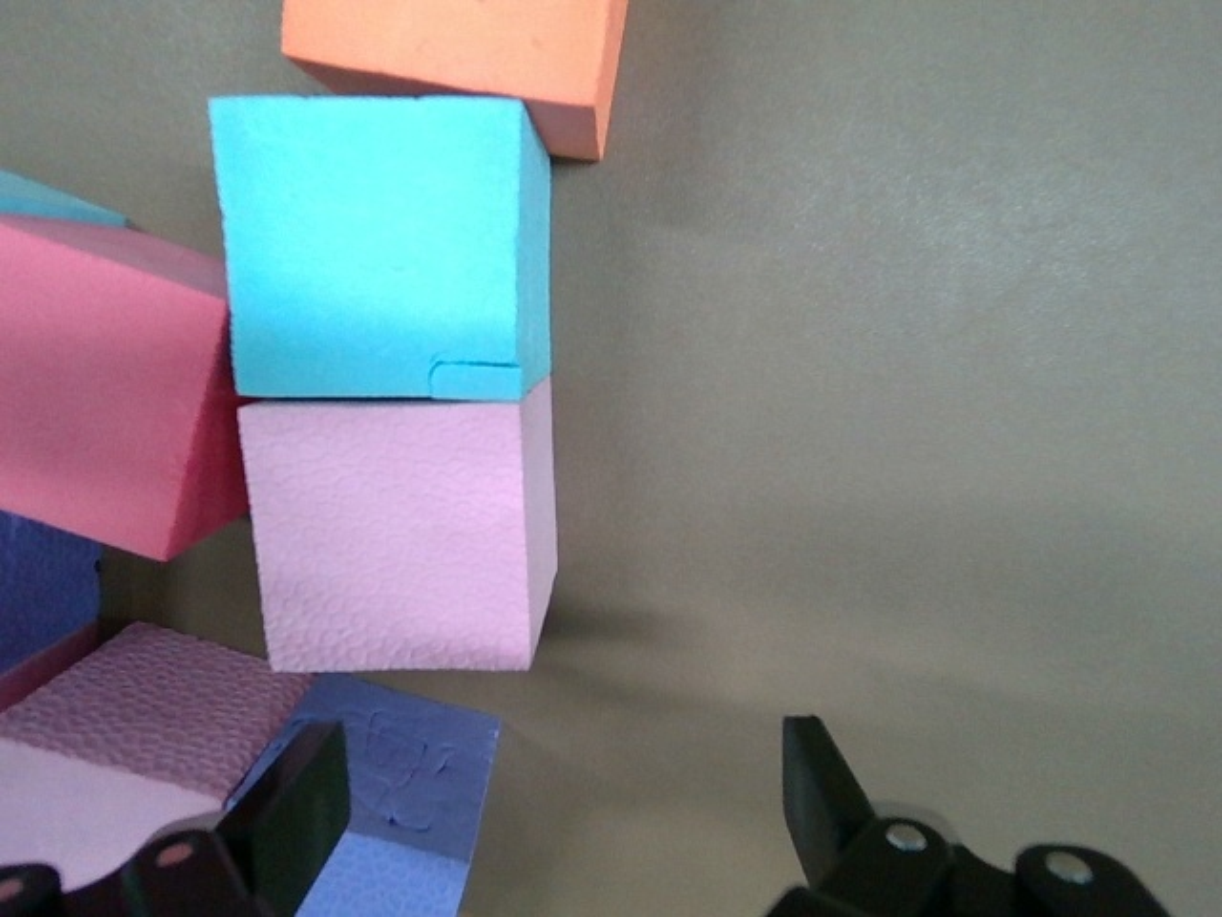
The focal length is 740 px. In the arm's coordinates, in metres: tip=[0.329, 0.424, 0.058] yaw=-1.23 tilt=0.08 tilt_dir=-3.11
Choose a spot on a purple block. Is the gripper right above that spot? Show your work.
Purple block: pixel (405, 514)
Where the gripper would land: (583, 616)
Offset right in the picture ≈ -0.033 m
Offset up in the picture ≈ 0.050 m
Picture right, in the arm's axes = (cos(yaw), sin(yaw)) = (cos(-1.23), sin(-1.23)) = (0.334, -0.942)
Picture up, in the arm's axes = (-sin(yaw), cos(yaw)) = (0.942, 0.334)
Move = offset right × picture right + offset up × picture up = -0.033 × (0.334, -0.942) + 0.050 × (0.942, 0.334) = (0.036, 0.048) m
New position = tip + move = (0.329, 0.424) + (0.036, 0.048) = (0.365, 0.472) m
Distance to move = √(0.036² + 0.048²) = 0.060 m
Lined up (within 0.02 m)? 0.060 ≥ 0.02, so no
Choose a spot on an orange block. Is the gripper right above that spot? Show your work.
Orange block: pixel (541, 52)
Where the gripper would land: (583, 616)
Offset right in the picture ≈ -0.002 m
Offset up in the picture ≈ 0.140 m
Picture right, in the arm's axes = (cos(yaw), sin(yaw)) = (cos(-1.23), sin(-1.23)) = (0.334, -0.942)
Picture up, in the arm's axes = (-sin(yaw), cos(yaw)) = (0.942, 0.334)
Move = offset right × picture right + offset up × picture up = -0.002 × (0.334, -0.942) + 0.140 × (0.942, 0.334) = (0.131, 0.049) m
New position = tip + move = (0.329, 0.424) + (0.131, 0.049) = (0.460, 0.473) m
Distance to move = √(0.131² + 0.049²) = 0.140 m
Lined up (within 0.02 m)? 0.140 ≥ 0.02, so no
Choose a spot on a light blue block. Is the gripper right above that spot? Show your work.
Light blue block: pixel (388, 220)
Where the gripper would land: (583, 616)
Offset right in the picture ≈ -0.032 m
Offset up in the picture ≈ 0.109 m
Picture right, in the arm's axes = (cos(yaw), sin(yaw)) = (cos(-1.23), sin(-1.23)) = (0.334, -0.942)
Picture up, in the arm's axes = (-sin(yaw), cos(yaw)) = (0.942, 0.334)
Move = offset right × picture right + offset up × picture up = -0.032 × (0.334, -0.942) + 0.109 × (0.942, 0.334) = (0.092, 0.067) m
New position = tip + move = (0.329, 0.424) + (0.092, 0.067) = (0.421, 0.491) m
Distance to move = √(0.092² + 0.067²) = 0.114 m
Lined up (within 0.02 m)? 0.114 ≥ 0.02, so no
